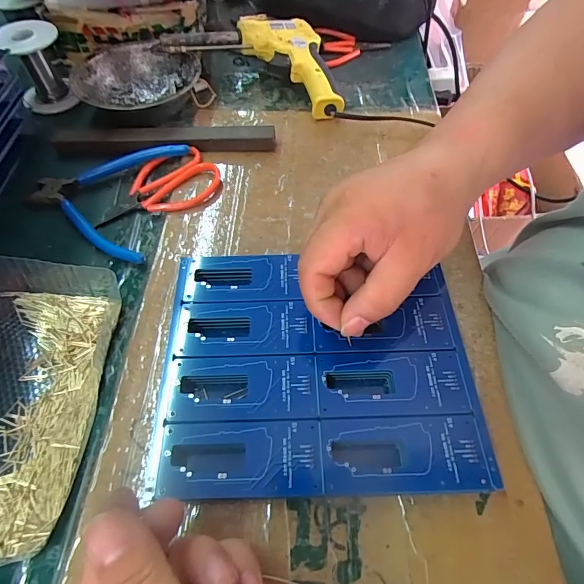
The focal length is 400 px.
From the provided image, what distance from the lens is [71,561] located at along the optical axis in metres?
0.21

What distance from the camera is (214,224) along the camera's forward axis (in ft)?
1.11

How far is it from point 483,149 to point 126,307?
0.27 metres

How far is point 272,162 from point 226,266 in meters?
0.14

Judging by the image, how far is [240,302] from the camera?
0.910ft

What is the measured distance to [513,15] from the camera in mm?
1503

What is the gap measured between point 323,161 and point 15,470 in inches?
13.16

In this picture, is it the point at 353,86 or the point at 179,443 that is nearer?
the point at 179,443

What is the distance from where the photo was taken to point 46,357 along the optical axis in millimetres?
269

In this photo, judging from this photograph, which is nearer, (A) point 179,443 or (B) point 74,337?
(A) point 179,443

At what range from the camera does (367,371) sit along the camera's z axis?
24.9cm

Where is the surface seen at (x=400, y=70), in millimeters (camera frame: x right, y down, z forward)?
(129, -262, 468)

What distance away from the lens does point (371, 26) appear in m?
0.48

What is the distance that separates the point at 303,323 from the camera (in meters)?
0.27

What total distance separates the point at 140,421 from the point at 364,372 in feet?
0.48

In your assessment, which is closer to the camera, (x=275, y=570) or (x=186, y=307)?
(x=275, y=570)

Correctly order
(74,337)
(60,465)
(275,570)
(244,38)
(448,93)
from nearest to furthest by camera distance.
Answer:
(275,570)
(60,465)
(74,337)
(244,38)
(448,93)

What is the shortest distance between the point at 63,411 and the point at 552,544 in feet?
0.96

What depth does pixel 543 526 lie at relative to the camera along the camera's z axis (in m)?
0.22

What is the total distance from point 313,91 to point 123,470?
1.277 ft

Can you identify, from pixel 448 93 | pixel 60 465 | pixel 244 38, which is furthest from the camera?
pixel 448 93

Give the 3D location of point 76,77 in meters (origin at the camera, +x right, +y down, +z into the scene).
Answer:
(-0.218, -0.218, 0.401)

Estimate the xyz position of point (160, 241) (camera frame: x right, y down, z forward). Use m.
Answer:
(-0.111, -0.042, 0.332)
